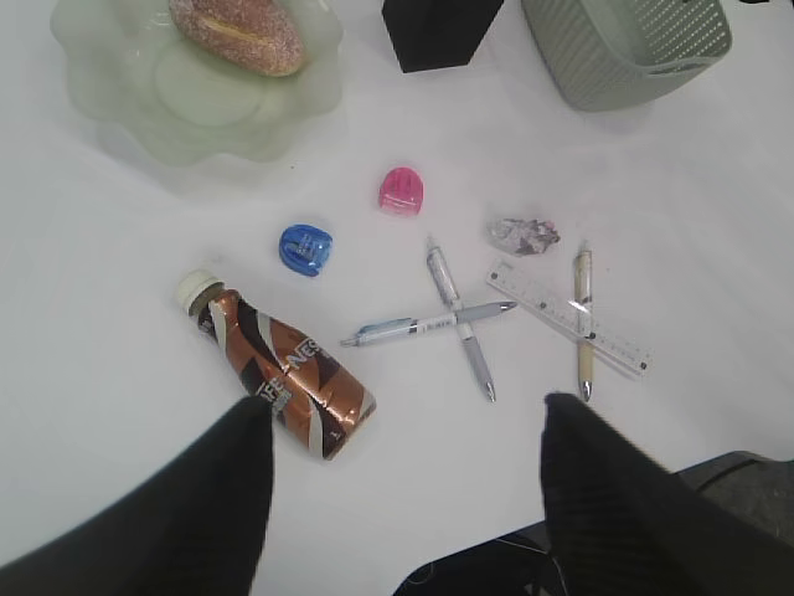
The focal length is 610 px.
The lateral move that lines the hand up with the ruler is 138 mm right.
To be level with the bottle @ (318, 400), the gripper must still advance 253 mm.
The side-to-side move that centers the gripper on the bottle @ (318, 400) is 58 mm left.
Depth-wise, along the approach, the ruler lies in front of the fingers by 396 mm.
